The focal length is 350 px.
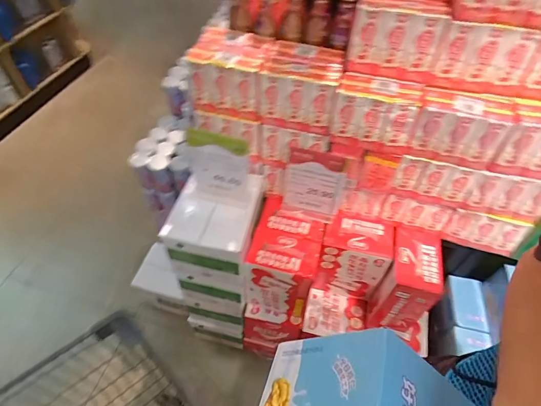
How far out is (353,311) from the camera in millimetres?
1107

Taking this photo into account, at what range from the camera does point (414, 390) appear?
27.9 cm

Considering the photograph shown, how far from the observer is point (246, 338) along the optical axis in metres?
1.237

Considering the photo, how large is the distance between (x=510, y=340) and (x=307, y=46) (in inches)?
28.27

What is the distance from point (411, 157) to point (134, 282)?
106.2cm

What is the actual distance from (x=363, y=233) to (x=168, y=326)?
2.860 feet

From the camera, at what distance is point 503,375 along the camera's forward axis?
26.5 centimetres

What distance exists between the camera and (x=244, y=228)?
2.730 ft

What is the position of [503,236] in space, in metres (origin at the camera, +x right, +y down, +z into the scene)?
(0.592, 0.085, 0.879)

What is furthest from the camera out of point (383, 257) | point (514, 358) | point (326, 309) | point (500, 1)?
point (326, 309)

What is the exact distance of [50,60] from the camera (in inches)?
84.66

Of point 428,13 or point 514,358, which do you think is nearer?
point 514,358

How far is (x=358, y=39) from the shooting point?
705 millimetres

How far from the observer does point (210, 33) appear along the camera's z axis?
817mm

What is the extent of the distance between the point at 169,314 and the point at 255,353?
0.375 metres

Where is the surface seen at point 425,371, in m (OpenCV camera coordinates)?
(0.135, 0.147, 0.303)

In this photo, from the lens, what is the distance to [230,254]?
2.666ft

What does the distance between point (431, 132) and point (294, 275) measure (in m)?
0.459

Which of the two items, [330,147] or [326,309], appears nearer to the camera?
[330,147]

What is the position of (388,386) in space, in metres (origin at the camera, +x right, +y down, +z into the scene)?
(0.092, 0.143, 0.270)

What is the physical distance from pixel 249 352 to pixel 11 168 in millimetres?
1949

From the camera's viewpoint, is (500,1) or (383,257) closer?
(500,1)

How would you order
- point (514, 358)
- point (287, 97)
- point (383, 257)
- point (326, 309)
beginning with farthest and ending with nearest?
1. point (326, 309)
2. point (383, 257)
3. point (287, 97)
4. point (514, 358)
